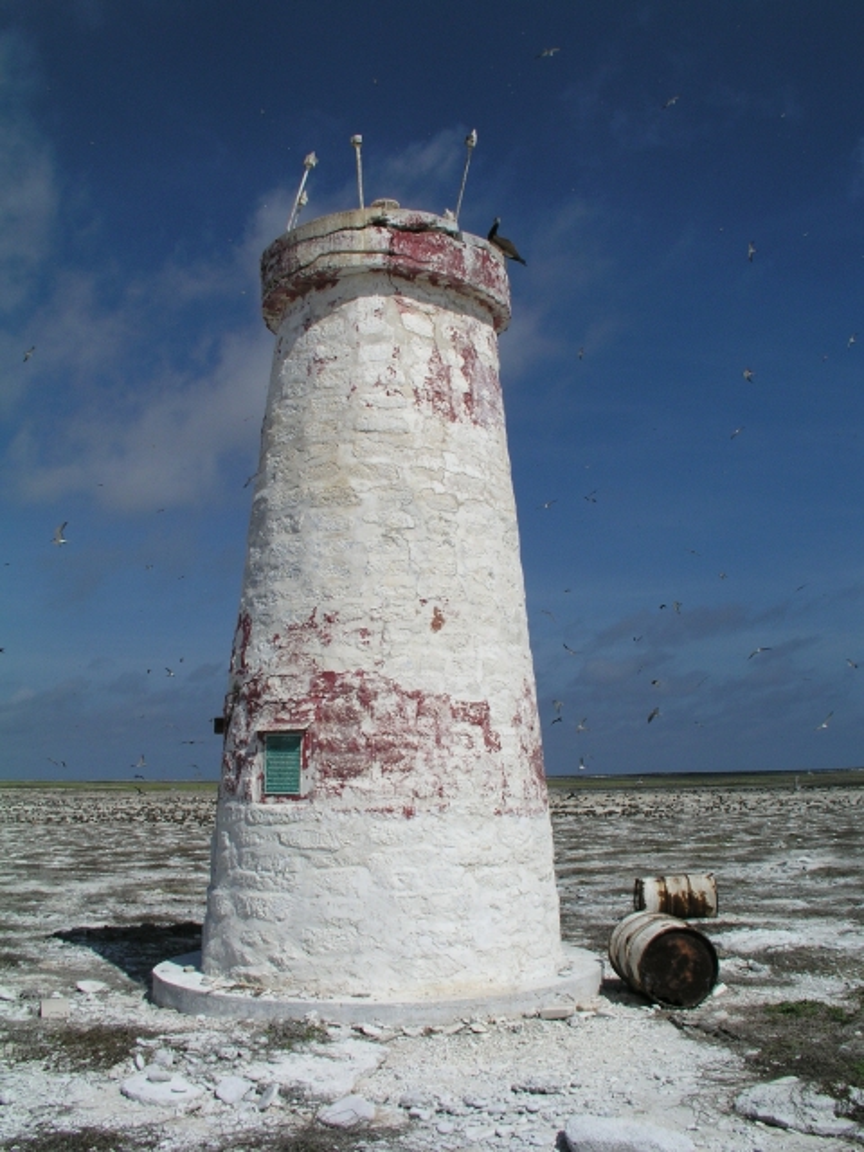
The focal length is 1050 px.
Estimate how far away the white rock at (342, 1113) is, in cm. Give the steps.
Edge pixels: (316, 1118), (375, 1106)
Physical size ≈ 35.9 cm
Size in the image = √((375 - 316)² + (1118 - 1106)²) = 60 px
Depth = focal length × physical size / size in the image = 1050 × 35.9 / 60 = 628.2 cm
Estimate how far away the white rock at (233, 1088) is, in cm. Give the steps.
Edge pixels: (214, 1090), (250, 1090)
Physical size ≈ 23.3 cm
Size in the image = 250 - 214 = 36 px
Depth = focal length × physical size / size in the image = 1050 × 23.3 / 36 = 679.6 cm
